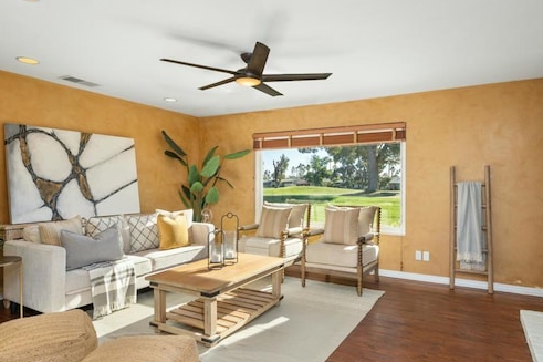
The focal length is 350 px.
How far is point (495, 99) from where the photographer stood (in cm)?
413

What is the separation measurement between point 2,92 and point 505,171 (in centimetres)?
594

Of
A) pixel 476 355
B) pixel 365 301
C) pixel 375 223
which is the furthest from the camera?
pixel 375 223

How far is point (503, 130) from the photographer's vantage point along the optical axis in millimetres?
4102

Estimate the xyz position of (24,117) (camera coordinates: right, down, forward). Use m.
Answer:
(-2.88, -0.74, 4.24)

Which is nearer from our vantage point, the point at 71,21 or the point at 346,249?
the point at 71,21

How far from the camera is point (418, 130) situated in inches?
183

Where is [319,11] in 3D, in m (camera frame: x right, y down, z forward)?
(0.35, -1.22, 2.48)

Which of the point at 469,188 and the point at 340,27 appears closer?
the point at 340,27

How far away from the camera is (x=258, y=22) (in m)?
2.67

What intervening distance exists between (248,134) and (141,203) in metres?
2.07

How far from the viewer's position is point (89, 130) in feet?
16.0

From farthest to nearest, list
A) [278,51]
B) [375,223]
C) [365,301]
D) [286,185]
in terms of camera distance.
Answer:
1. [286,185]
2. [375,223]
3. [365,301]
4. [278,51]

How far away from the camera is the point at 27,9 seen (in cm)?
260

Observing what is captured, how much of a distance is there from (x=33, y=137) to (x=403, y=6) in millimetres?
4214

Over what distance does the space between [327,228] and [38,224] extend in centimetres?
334

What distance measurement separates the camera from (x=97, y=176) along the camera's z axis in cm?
488

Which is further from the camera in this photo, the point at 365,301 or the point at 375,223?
the point at 375,223

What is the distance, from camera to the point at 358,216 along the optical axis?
4497 millimetres

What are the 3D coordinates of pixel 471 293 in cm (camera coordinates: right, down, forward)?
(240, 135, 407)

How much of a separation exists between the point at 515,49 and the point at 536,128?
4.47 feet

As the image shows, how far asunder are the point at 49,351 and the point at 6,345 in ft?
0.76

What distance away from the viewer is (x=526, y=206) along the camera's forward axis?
13.1ft
